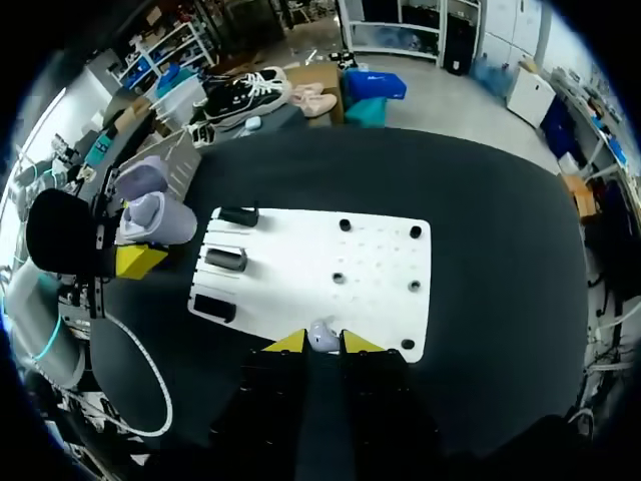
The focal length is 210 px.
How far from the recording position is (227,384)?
8.20 inches

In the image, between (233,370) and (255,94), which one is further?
(255,94)

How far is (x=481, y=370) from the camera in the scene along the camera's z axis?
0.545ft

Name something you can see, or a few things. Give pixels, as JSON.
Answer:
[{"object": "small white earbud", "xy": [321, 336]}, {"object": "case", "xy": [151, 214]}]

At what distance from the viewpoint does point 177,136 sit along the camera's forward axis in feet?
0.987

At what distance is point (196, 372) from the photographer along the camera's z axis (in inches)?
8.55

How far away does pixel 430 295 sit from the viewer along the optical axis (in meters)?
0.207

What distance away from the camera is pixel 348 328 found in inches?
8.11

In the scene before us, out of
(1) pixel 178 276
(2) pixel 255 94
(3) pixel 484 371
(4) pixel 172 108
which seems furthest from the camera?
(4) pixel 172 108

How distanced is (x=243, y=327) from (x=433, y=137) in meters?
0.393

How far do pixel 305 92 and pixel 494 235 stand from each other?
82.6cm

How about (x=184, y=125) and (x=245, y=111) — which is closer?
(x=245, y=111)

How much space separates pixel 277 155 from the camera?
0.312 meters

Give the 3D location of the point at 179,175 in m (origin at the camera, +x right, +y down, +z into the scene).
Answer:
(-0.267, -0.139, 0.304)

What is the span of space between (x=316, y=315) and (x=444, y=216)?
193 mm

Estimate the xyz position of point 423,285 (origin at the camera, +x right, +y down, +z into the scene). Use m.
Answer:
(0.105, 0.036, 0.206)

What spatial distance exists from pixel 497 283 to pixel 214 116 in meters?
0.788

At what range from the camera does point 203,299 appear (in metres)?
0.222
